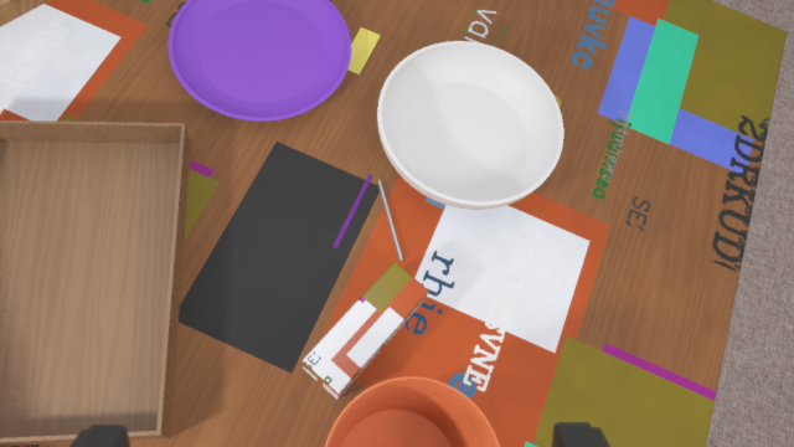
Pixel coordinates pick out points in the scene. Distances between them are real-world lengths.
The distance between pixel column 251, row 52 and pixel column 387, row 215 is 17.0 centimeters.
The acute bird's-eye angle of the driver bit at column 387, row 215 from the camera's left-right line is 75 degrees.
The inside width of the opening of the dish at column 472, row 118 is 13.3 centimeters.
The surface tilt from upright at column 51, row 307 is 90 degrees.
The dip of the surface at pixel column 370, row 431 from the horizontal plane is 0 degrees.
